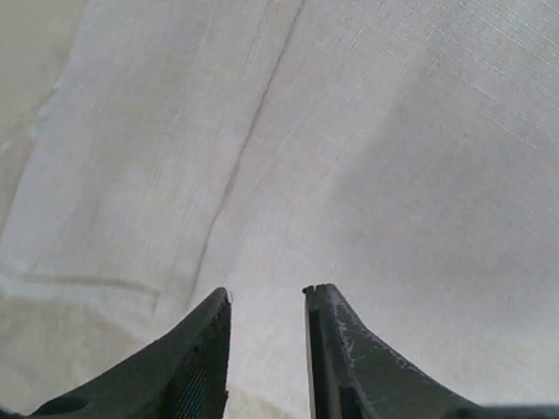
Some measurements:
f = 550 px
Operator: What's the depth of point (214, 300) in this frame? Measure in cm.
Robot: ~13.8 centimetres.
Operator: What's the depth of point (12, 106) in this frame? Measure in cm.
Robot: ~21.1 centimetres.
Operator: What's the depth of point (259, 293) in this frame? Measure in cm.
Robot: ~22.2 centimetres.
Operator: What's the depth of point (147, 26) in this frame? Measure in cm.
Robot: ~19.7 centimetres.
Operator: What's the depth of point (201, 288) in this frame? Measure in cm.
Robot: ~22.5 centimetres.
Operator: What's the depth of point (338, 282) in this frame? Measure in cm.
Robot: ~21.7 centimetres.
